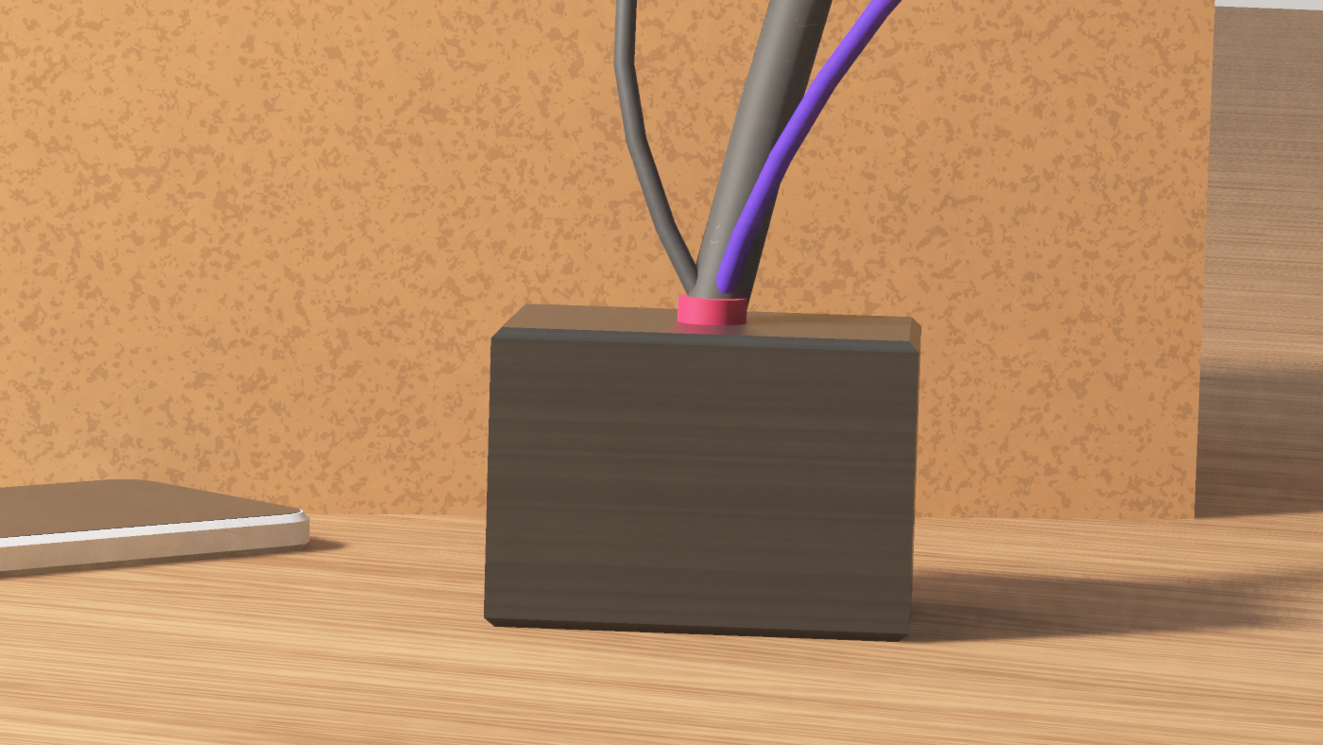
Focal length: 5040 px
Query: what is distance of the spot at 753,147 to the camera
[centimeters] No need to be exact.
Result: 102 cm
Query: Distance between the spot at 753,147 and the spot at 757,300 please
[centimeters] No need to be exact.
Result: 15 cm
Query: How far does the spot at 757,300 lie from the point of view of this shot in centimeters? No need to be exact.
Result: 117 cm
